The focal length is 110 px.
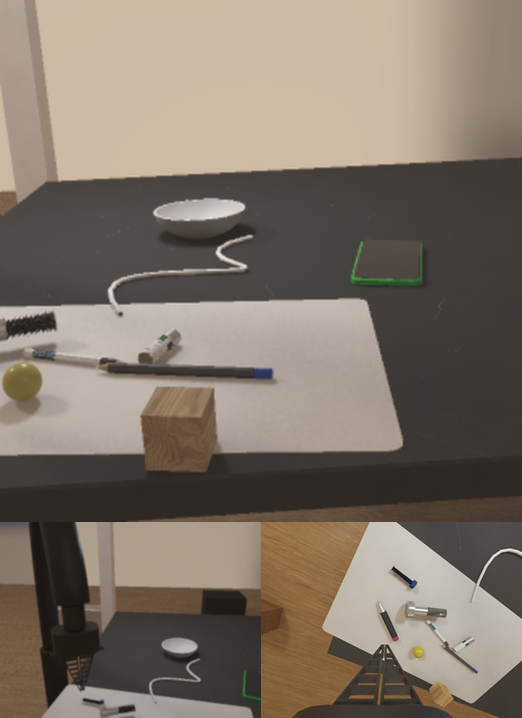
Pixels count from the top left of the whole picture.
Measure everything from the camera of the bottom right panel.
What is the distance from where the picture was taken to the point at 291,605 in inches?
36.76

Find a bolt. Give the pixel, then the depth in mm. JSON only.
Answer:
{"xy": [422, 611], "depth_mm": 225}

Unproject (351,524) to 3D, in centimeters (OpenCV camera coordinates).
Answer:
(-28.4, -67.5, 76.9)

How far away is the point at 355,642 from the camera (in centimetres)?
27.6

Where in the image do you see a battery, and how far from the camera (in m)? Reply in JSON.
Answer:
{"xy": [464, 644], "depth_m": 0.269}

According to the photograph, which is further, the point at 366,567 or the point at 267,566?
the point at 267,566

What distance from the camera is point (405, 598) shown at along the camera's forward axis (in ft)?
0.801

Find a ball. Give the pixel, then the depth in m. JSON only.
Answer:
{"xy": [418, 652], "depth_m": 0.257}

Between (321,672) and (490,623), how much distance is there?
4.719 ft

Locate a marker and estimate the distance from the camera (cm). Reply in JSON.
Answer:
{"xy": [388, 623], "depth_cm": 24.5}

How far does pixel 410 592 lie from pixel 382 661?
0.192 m

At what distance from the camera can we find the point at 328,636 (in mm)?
1030

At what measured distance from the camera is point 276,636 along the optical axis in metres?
1.017

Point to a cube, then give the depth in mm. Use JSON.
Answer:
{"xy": [441, 694], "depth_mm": 287}

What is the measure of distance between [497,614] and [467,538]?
0.183m

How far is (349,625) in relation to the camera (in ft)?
0.857

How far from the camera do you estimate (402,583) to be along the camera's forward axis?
23.4 centimetres

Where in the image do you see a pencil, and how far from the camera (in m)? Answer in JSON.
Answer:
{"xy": [437, 633], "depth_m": 0.264}

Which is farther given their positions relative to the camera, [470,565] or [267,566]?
[267,566]

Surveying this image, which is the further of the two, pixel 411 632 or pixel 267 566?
pixel 267 566

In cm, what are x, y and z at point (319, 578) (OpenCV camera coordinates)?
(-57.4, -33.2, 87.3)

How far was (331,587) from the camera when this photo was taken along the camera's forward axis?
894 millimetres

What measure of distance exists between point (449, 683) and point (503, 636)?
19.0 cm
